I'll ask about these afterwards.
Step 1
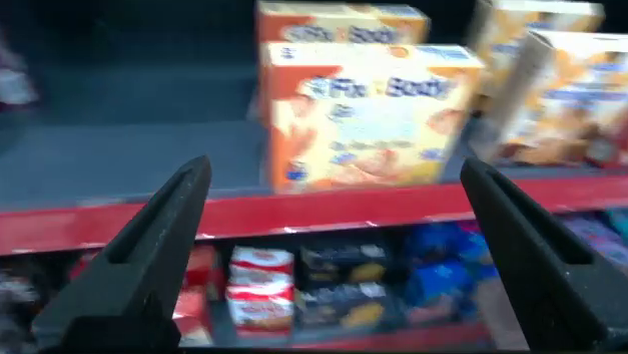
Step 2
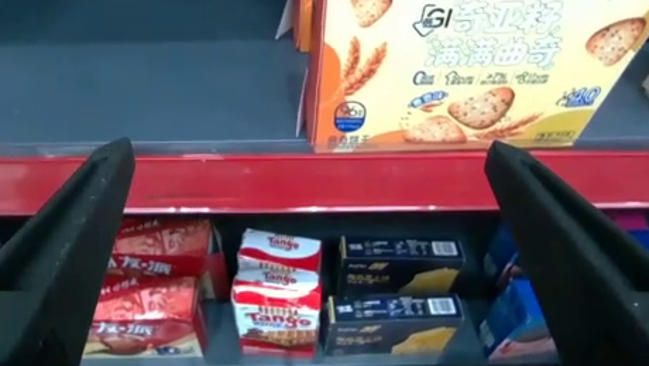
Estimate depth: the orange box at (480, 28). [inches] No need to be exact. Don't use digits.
nine inches
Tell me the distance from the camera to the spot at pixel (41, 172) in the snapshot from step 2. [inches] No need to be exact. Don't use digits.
twelve inches
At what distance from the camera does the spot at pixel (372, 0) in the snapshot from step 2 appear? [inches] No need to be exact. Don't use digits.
nine inches
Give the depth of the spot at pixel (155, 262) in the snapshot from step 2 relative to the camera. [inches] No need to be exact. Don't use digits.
twenty-three inches
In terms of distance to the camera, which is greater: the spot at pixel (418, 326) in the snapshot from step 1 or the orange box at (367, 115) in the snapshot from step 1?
the spot at pixel (418, 326) in the snapshot from step 1
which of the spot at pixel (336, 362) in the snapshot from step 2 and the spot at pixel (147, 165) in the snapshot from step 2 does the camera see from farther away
the spot at pixel (336, 362) in the snapshot from step 2
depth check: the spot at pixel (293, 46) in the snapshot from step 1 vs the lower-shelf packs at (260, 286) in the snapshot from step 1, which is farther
the lower-shelf packs at (260, 286) in the snapshot from step 1
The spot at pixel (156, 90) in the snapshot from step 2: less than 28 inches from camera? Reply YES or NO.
YES
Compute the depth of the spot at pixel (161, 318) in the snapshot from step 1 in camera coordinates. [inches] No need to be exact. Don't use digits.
three inches
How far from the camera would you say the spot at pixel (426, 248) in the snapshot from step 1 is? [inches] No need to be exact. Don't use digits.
twenty-five inches
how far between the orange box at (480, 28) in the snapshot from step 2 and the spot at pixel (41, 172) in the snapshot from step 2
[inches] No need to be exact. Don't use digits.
eleven inches
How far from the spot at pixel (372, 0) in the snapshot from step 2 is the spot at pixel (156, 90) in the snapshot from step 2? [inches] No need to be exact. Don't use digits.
eight inches
